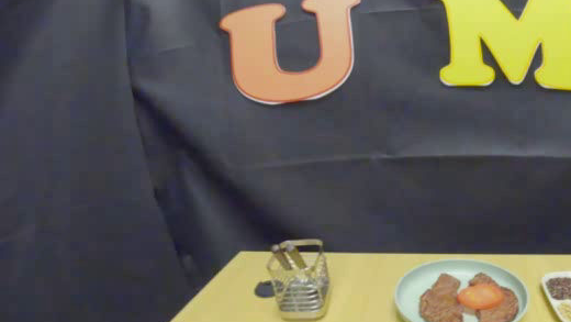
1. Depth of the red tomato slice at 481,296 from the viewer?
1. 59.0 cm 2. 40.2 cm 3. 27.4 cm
2
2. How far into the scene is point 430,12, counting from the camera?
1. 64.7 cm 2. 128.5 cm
1
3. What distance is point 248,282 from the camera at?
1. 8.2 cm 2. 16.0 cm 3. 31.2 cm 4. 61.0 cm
4
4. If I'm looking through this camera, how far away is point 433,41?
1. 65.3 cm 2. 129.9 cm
1
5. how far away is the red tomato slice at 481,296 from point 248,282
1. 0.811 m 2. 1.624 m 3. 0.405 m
3
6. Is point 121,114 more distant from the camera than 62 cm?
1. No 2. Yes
2
